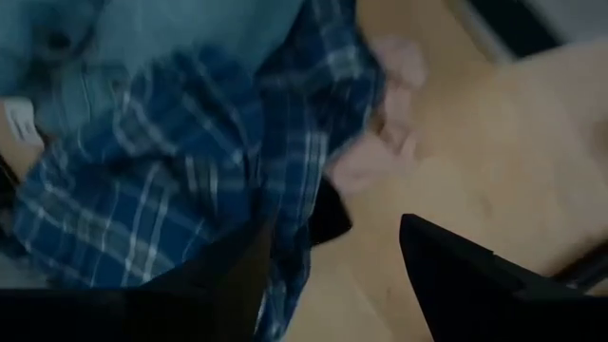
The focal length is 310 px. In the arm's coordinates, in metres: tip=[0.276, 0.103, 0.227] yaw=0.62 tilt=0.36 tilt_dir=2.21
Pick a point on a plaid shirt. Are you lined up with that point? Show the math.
Plaid shirt: pixel (161, 199)
Where the gripper would land: (318, 192)
Offset right in the picture ≈ -0.104 m
Offset up in the picture ≈ 0.001 m
Picture right, in the arm's axes = (cos(yaw), sin(yaw)) = (cos(0.62), sin(0.62)) = (0.814, 0.581)
Picture up, in the arm's axes = (-sin(yaw), cos(yaw)) = (-0.581, 0.814)
Move = offset right · picture right + offset up · picture up = -0.104 · (0.814, 0.581) + 0.001 · (-0.581, 0.814) = (-0.085, -0.060) m
Goal = tip + move = (0.276, 0.103) + (-0.085, -0.060) = (0.191, 0.043) m
Length of the move = √((-0.085)² + (-0.060)²) = 0.104 m
Lined up (within 0.02 m)? 0.104 ≥ 0.02, so no
